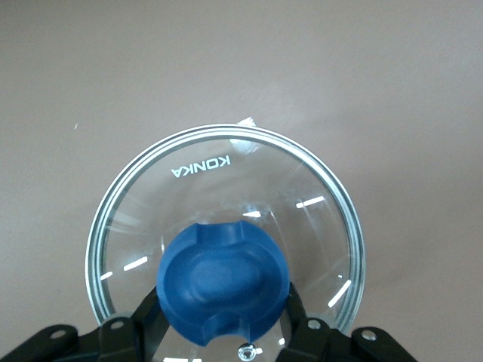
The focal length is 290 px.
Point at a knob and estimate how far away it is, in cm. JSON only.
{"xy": [222, 281], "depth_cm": 14.0}
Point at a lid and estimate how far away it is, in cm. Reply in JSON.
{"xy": [226, 177], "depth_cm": 28.6}
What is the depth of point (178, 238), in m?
0.139
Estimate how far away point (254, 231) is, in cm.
14.1
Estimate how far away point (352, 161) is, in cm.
28.3
